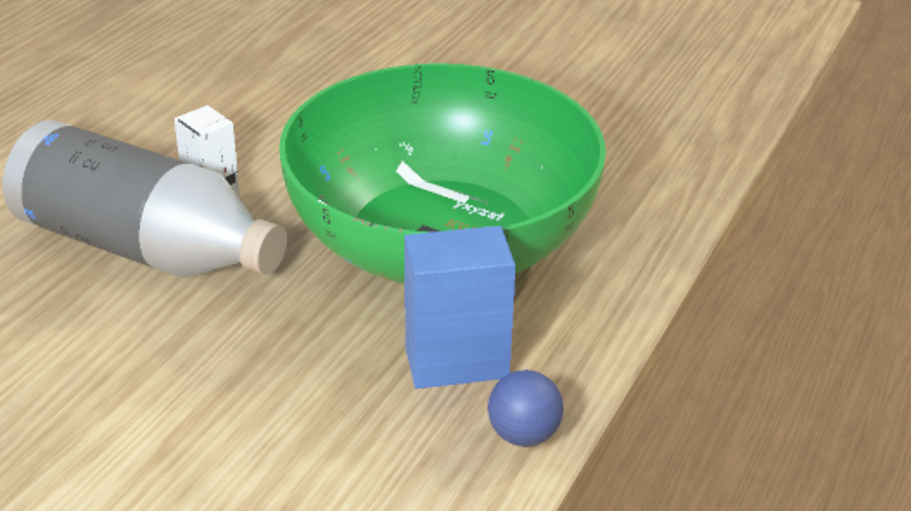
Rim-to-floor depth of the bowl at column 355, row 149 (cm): 6.7 cm
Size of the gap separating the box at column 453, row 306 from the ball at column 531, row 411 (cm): 2.5 cm
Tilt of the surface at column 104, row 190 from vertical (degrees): 44°
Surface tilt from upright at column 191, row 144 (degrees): 1°
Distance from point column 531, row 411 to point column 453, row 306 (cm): 7.2 cm
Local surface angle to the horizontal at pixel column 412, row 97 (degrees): 74°
